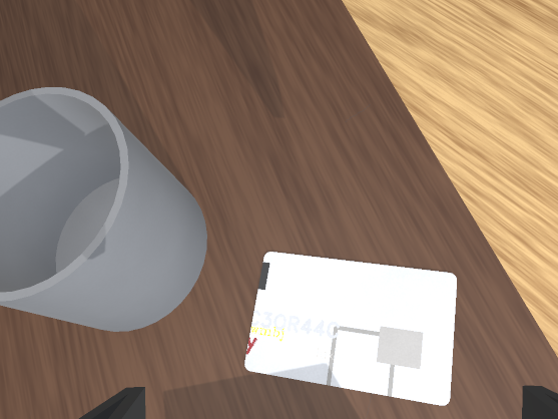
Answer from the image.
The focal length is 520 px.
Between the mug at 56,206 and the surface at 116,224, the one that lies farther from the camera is the mug at 56,206.
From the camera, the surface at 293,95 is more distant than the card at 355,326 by 4.6 cm.
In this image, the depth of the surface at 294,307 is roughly 23.3 cm.
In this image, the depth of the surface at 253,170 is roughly 26.1 cm.
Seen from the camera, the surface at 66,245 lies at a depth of 26.4 cm.
